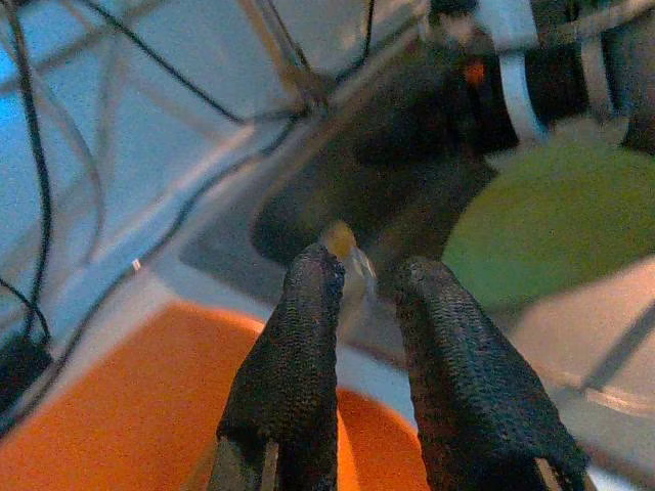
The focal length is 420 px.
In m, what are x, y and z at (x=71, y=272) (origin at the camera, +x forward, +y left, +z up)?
(0.428, 0.270, -0.024)

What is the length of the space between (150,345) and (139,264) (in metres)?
0.28

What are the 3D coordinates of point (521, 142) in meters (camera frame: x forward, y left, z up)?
(0.235, -0.107, 0.060)

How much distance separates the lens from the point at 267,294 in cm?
30.0

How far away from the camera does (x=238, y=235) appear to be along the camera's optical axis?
0.40 meters

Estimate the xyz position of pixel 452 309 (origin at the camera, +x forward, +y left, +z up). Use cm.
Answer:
(7.2, -2.1, -1.1)

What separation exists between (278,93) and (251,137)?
7.7cm

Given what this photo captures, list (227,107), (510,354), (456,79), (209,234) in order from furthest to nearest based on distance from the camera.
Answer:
(227,107) → (209,234) → (456,79) → (510,354)

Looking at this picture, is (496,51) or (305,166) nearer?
(496,51)

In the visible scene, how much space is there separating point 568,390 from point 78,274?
44.7cm

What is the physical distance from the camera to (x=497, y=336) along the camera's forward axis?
67 millimetres

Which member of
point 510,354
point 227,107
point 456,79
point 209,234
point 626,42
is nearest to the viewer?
point 510,354

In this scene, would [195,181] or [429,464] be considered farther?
[195,181]

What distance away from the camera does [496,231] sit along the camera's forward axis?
423 mm

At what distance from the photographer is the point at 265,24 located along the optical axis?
510 millimetres

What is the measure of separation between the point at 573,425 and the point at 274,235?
31.6 centimetres

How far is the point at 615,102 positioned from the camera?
0.20 meters

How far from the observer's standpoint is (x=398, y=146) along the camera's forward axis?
0.27 meters

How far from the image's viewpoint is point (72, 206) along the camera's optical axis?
1.372 ft

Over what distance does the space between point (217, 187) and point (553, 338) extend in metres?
0.42

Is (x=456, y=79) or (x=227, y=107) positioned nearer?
(x=456, y=79)

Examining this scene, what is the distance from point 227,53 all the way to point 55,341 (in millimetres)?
367

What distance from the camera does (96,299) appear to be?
429 mm
